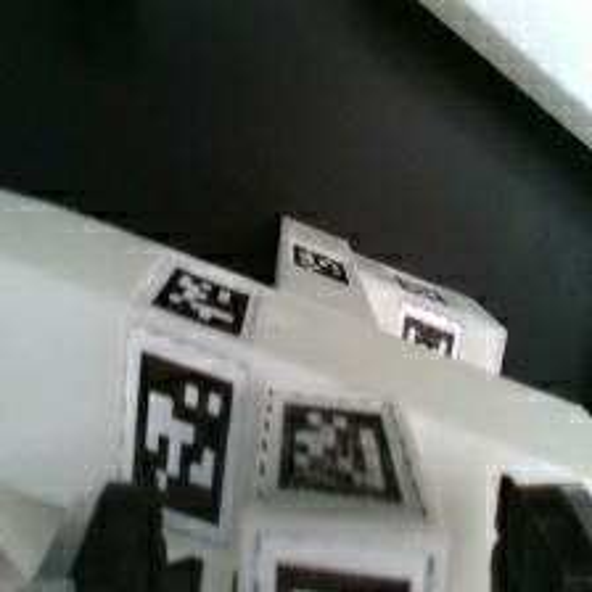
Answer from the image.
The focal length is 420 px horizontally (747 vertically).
[request] 5.5 cm wide hole, the black-and-white tag at [183, 410] pass or not
(Y/N)
[reply] Y
